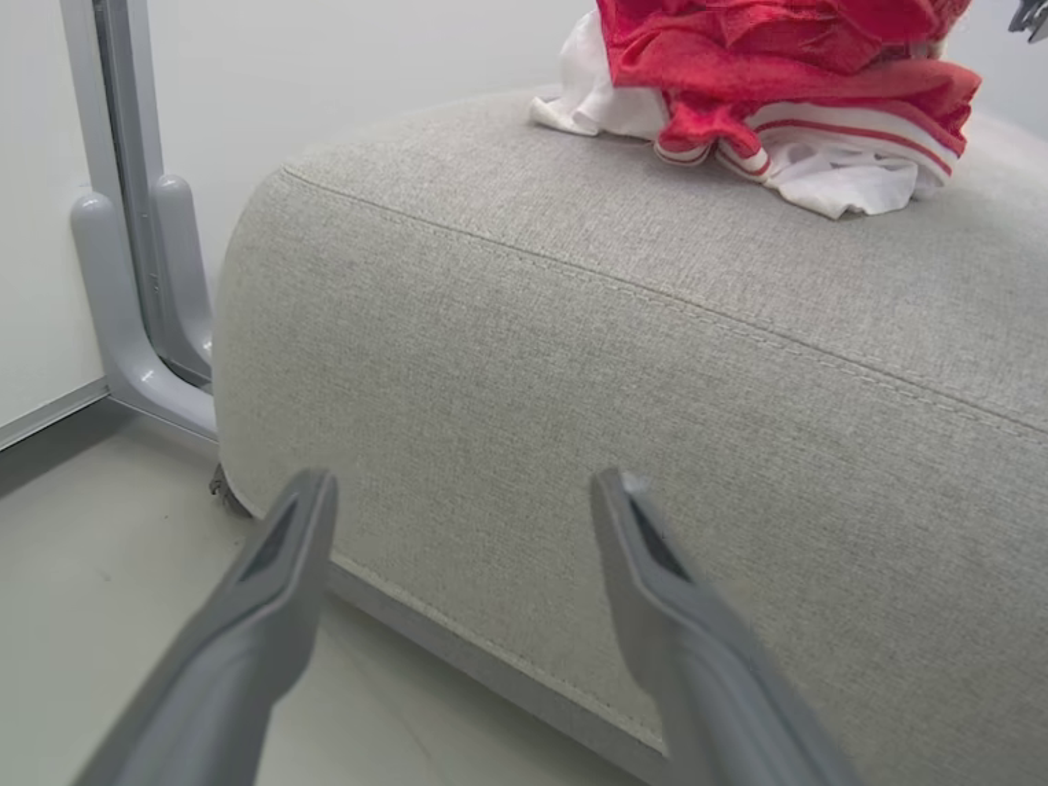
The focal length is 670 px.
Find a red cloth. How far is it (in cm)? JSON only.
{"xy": [739, 37], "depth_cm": 29.1}
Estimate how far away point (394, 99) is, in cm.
82.7
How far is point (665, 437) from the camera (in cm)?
27.2
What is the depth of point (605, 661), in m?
0.337
